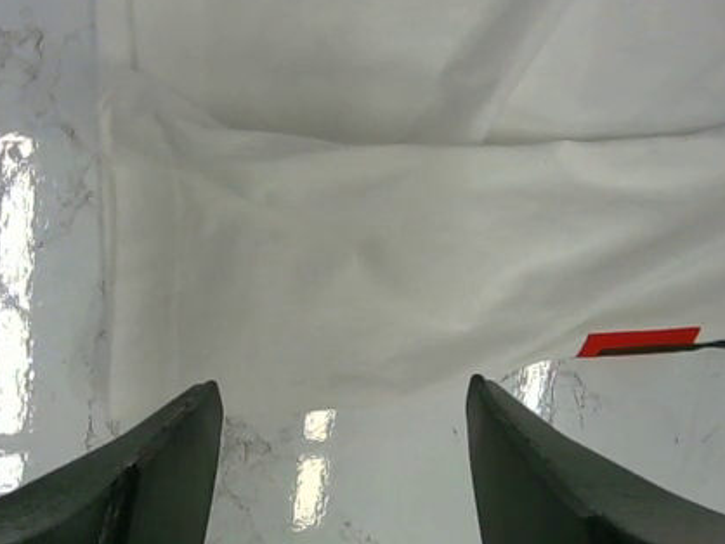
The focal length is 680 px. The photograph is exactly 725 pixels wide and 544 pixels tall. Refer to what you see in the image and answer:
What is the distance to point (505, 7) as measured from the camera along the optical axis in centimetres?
29.9

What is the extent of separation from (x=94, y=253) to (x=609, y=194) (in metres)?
0.24

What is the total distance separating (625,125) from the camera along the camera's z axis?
0.33 meters

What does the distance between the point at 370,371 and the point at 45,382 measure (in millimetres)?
137

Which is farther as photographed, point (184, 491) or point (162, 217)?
point (162, 217)

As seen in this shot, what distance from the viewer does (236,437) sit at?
29.3cm

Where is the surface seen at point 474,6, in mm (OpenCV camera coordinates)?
(47, -113, 295)

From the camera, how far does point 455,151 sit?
0.993 feet

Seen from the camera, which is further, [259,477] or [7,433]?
[259,477]

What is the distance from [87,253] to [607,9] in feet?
0.82

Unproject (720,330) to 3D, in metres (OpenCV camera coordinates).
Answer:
(0.192, 0.031, 0.365)

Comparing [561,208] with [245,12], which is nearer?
[245,12]

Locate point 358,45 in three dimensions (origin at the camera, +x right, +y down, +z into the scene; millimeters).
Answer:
(-2, -92, 283)

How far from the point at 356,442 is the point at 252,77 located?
0.546 feet

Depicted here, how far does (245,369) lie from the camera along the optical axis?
0.950ft

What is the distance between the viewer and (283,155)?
11.04 inches

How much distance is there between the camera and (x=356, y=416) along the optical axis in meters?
0.31

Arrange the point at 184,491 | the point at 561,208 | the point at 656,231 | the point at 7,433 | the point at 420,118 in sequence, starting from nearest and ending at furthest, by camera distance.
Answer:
the point at 184,491, the point at 7,433, the point at 420,118, the point at 561,208, the point at 656,231

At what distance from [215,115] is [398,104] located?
0.08 m

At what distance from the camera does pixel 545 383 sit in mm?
341

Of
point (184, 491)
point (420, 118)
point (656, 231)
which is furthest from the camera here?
point (656, 231)

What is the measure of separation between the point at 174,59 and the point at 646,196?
23.0 centimetres

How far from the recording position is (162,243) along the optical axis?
27.0cm
